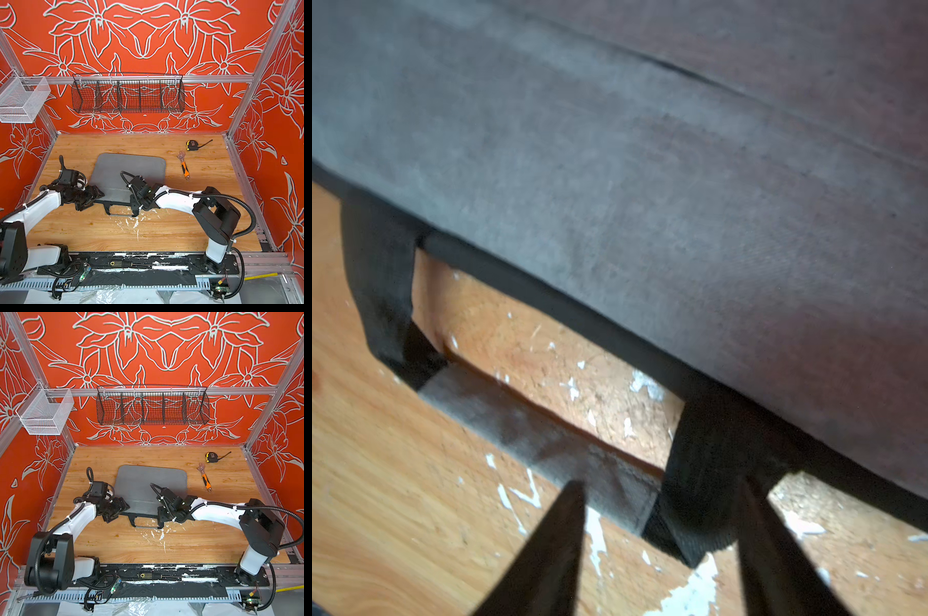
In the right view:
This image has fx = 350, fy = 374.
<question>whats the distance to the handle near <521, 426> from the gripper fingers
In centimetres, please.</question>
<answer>7.4 cm</answer>
